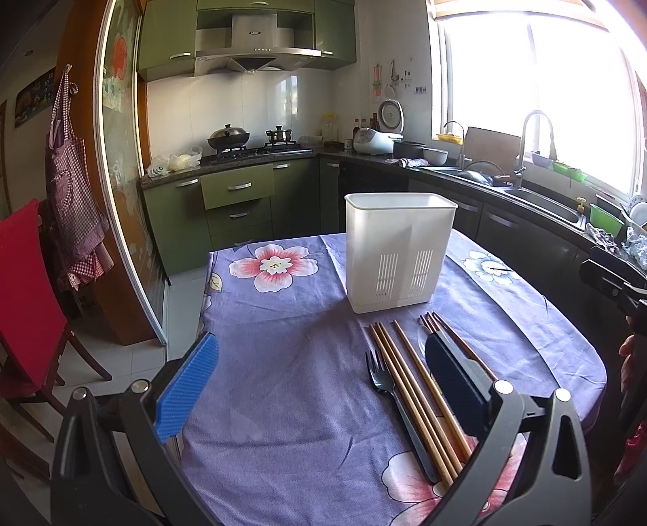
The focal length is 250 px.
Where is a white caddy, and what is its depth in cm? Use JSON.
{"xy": [398, 251], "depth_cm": 30.4}
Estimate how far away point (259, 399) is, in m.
0.235
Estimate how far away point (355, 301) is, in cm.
34.0
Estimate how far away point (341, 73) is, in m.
1.864
